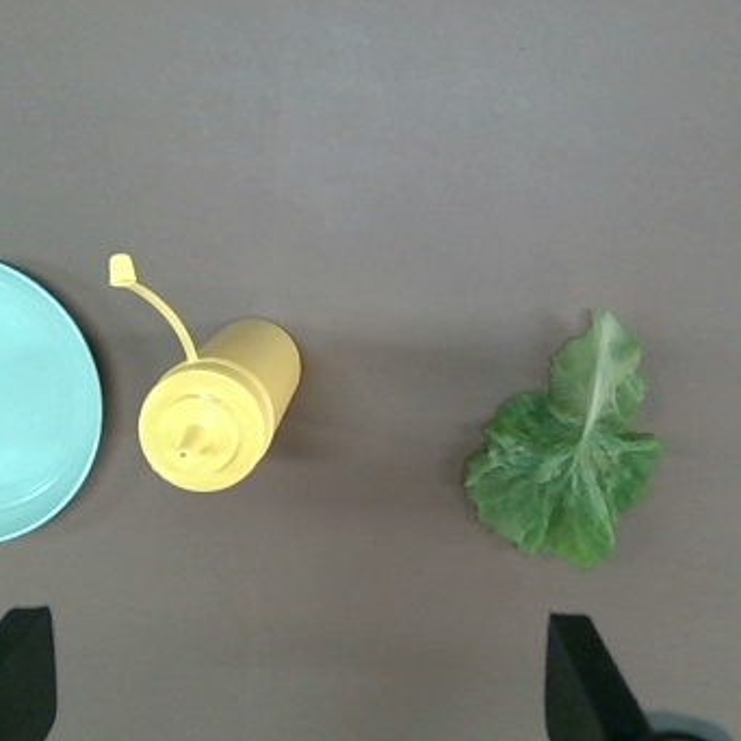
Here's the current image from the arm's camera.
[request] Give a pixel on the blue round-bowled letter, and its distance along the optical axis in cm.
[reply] This photo doesn't show any blue round-bowled letter.
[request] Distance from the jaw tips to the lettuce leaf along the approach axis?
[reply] Approximately 37.5cm
